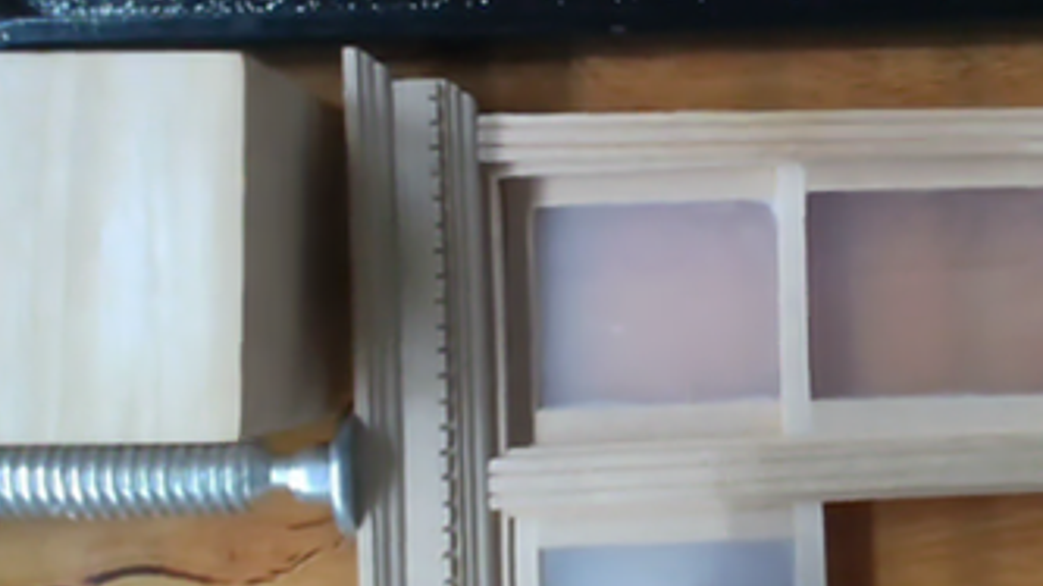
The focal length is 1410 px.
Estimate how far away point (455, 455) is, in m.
0.26
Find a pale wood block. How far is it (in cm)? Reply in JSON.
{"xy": [95, 302], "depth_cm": 22.1}
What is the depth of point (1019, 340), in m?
0.28
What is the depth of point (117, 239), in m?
0.22
